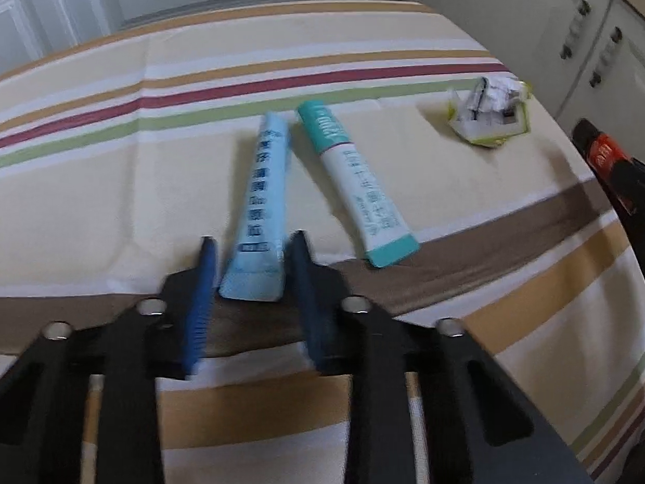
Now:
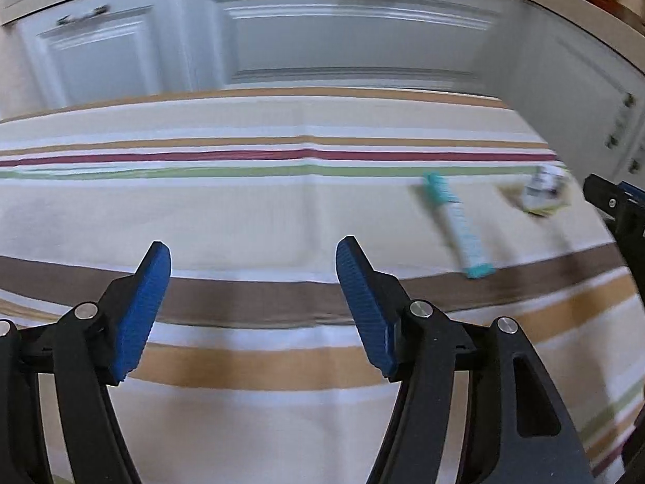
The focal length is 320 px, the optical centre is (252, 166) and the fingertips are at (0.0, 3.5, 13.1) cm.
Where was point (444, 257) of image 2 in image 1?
[331, 233]
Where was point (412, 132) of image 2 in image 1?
[292, 52]
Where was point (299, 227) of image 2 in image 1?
[115, 211]
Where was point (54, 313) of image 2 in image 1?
out of view
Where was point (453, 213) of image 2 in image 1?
[343, 162]
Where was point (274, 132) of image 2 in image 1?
[112, 85]
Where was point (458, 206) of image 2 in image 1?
[350, 150]
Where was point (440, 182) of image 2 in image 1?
[322, 116]
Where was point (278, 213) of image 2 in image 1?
[92, 193]
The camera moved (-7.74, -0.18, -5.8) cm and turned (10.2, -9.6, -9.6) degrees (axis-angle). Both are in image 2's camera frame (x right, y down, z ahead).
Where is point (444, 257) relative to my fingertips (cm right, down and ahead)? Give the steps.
Same point in image 1: (331, 233)
Lens distortion: too large to triangulate
Estimated depth ≈ 17.3 cm
Right of the camera ≈ 12.3 cm
Down from the camera ≈ 5.9 cm
Offset = (right, down, depth) − fingertips = (12.3, 5.9, 17.3) − (0.0, 3.5, 13.1) = (12.3, 2.4, 4.2) cm
Between the fingers? no
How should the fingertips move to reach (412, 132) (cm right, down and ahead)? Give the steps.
Same point in image 1: (292, 52)
Lens distortion: too large to triangulate
Estimated depth ≈ 27.8 cm
Right of the camera ≈ 15.3 cm
Down from the camera ≈ -3.3 cm
Offset = (right, down, depth) − fingertips = (15.3, -3.3, 27.8) − (0.0, 3.5, 13.1) = (15.3, -6.8, 14.7) cm
Between the fingers? no
